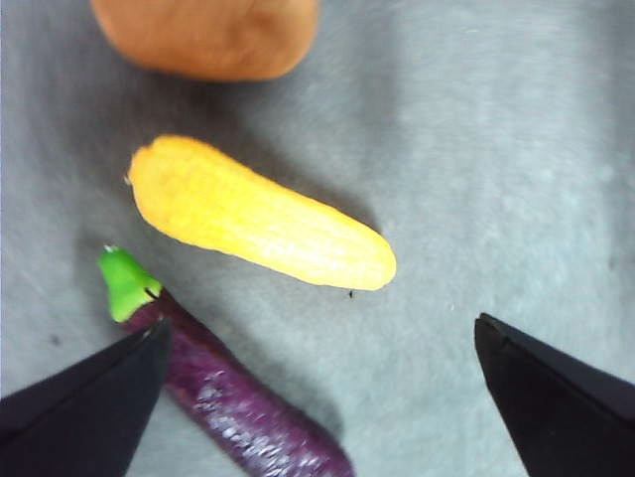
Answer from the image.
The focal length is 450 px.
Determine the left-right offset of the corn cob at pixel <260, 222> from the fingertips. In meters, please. 0.029 meters to the left.
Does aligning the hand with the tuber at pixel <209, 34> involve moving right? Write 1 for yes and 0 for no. 0
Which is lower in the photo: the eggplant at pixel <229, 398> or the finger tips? In the photo, the eggplant at pixel <229, 398> appears lower than the finger tips.
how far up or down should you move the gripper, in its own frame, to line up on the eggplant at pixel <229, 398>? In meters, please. It's 0.067 meters down.
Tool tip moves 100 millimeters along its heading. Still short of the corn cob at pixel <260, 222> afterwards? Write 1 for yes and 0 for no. 0
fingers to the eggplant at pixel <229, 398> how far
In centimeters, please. The eggplant at pixel <229, 398> is 9.4 centimeters away.
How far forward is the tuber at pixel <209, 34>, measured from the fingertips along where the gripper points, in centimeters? Still 8.0 centimeters.
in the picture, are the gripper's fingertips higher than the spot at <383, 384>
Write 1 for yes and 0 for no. 1.
